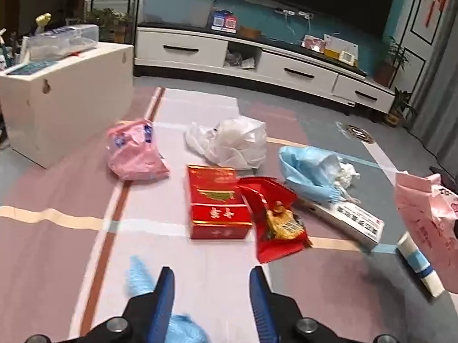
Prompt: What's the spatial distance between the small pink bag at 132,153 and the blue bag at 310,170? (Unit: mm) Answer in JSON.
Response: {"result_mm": 193}

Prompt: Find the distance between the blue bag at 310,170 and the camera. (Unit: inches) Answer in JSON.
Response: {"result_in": 11.3}

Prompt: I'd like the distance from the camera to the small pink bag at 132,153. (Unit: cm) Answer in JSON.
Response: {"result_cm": 27.3}

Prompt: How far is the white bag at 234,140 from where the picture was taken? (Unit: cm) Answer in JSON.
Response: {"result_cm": 31.2}

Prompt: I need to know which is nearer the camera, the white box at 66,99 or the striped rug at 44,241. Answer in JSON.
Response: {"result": "striped rug"}

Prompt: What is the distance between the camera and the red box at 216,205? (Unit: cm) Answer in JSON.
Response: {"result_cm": 26.2}

